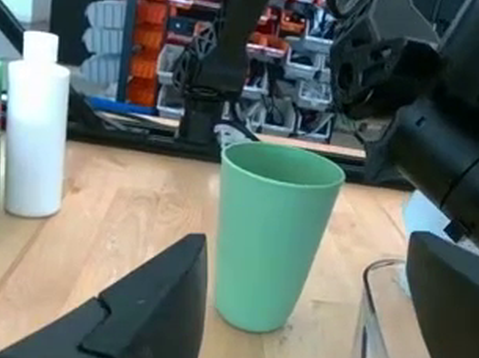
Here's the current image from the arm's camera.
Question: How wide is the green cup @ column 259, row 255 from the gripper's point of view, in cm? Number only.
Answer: 6.9

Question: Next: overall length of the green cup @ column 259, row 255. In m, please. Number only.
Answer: 0.135

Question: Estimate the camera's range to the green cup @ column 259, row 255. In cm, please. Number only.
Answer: 34.1

